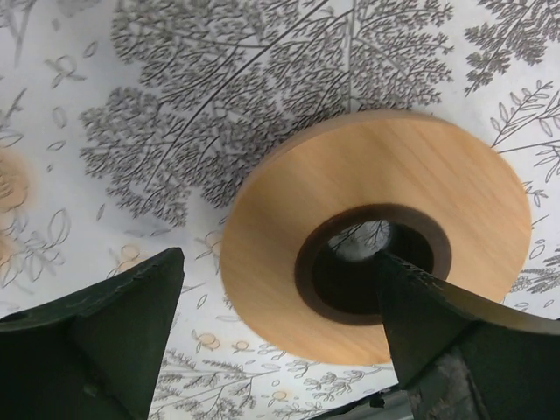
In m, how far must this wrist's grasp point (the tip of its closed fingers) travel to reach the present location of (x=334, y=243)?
0.029

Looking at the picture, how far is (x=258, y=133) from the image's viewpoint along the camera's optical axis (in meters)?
0.132

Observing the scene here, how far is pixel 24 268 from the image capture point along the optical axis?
0.165 meters

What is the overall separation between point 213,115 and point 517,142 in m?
0.120

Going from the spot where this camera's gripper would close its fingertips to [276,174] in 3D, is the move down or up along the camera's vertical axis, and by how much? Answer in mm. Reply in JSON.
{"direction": "up", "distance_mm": 32}

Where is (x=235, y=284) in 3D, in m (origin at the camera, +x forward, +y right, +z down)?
(0.137, -0.018, 0.029)

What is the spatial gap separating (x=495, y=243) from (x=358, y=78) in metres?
0.081

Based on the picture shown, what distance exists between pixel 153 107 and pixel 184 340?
0.429ft

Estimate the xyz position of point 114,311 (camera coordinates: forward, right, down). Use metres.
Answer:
(0.088, -0.044, 0.026)

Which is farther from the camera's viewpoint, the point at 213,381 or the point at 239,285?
the point at 213,381

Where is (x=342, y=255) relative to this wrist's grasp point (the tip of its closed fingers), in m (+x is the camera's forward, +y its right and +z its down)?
(0.014, 0.031, 0.001)

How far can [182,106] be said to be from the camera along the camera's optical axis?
0.126 metres

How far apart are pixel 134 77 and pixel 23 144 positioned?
0.180 ft

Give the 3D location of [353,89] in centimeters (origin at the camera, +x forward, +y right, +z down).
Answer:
(12.4, 2.6, -4.5)

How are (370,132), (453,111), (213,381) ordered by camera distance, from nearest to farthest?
(370,132) < (453,111) < (213,381)

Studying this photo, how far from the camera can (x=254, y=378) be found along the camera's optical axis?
0.212m

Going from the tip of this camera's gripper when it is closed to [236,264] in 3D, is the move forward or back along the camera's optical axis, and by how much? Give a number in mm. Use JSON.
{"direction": "back", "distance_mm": 18}

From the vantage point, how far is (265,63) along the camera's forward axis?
119 millimetres

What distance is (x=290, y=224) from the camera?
0.122m

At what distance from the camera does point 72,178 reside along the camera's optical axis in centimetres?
14.0

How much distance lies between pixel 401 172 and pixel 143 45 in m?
0.097

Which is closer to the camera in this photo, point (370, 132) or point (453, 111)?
point (370, 132)

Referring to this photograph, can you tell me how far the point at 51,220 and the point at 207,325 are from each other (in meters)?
0.093

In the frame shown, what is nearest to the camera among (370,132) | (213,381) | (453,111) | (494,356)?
(494,356)

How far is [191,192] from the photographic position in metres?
0.145

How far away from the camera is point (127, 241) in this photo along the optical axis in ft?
0.516

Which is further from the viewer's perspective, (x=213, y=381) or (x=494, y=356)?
(x=213, y=381)
